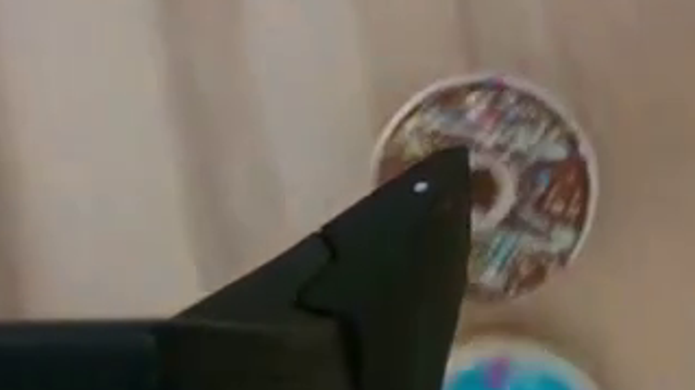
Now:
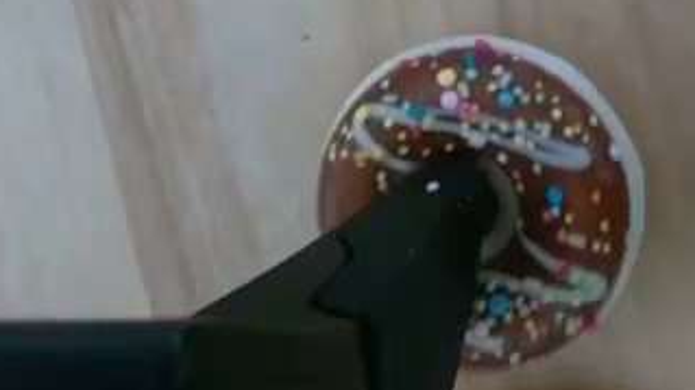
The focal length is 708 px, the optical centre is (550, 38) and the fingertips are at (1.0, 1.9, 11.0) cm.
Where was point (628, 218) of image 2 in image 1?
[589, 192]
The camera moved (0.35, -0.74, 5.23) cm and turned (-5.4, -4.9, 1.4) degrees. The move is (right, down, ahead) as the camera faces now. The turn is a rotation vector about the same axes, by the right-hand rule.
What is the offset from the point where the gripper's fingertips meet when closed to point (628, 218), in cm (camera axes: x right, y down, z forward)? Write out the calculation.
Same point in image 1: (589, 192)
Lens distortion: small
Corrected for the turn = (589, 192) rotated by (5.4, 4.9, -1.4) degrees = (652, 123)
Parallax in y = 123 - 218 = -95 px
Pixels from centre = 123 - 38 = 85 px
Depth = (focal length * move down - pixels from centre * move ahead) / parallax = (708 * (-0.74) - 85 * 5.23) / (-95) = (-523.92 - 444.55) / (-95) = -968.47 / (-95) = 10.2 cm
Right of the camera = (x - centre x) * depth / focal length = (628 - 550) * 10.2 / 708 = 1.1 cm
Down from the camera = (y - centre y) * depth / focal length = (218 - 38) * 10.2 / 708 = 2.6 cm
From the fingertips = (right, down, depth) - fingertips = (1.1, 2.6, 10.2) - (1.0, 1.9, 11.0) = (0.1, 0.7, -0.8) cm
Between the fingers? yes
